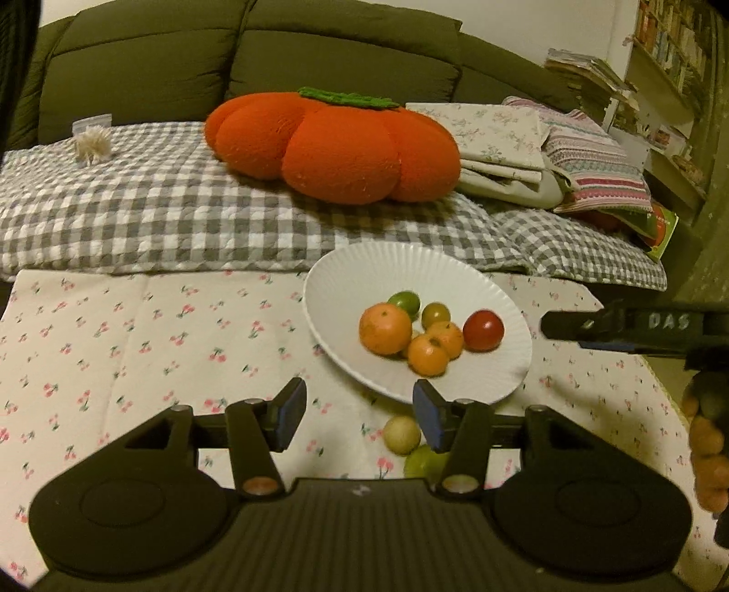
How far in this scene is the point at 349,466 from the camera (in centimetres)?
20.5

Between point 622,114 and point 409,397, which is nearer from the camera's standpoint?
point 409,397

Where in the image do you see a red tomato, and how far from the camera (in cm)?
(483, 330), 27.7 cm

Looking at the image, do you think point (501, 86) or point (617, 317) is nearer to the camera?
point (617, 317)

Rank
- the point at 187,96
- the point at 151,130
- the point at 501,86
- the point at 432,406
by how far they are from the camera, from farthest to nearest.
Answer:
the point at 501,86, the point at 187,96, the point at 151,130, the point at 432,406

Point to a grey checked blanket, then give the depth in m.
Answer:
(137, 205), 0.297 m

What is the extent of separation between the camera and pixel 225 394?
0.747 feet

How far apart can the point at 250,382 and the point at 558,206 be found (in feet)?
2.077

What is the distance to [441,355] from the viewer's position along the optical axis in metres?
0.247

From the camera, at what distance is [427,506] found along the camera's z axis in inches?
2.13

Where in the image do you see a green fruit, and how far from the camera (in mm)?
(424, 462), 196 mm

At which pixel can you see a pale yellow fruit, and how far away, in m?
(402, 434), 0.213 m

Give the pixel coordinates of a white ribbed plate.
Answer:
(365, 269)

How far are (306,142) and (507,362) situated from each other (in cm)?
28.1

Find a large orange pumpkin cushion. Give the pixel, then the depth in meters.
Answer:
[333, 144], 0.315 meters

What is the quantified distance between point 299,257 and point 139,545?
1.054 feet

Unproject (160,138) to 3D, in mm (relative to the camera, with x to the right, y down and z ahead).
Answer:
(-381, -321, 508)

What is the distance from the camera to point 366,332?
0.838 ft

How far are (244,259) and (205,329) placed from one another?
89mm

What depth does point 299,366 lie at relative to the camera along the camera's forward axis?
0.258m

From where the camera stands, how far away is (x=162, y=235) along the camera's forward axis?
0.982ft

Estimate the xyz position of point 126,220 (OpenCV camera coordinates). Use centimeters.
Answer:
(-24.6, -9.1, 28.9)

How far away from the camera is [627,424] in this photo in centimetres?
26.4
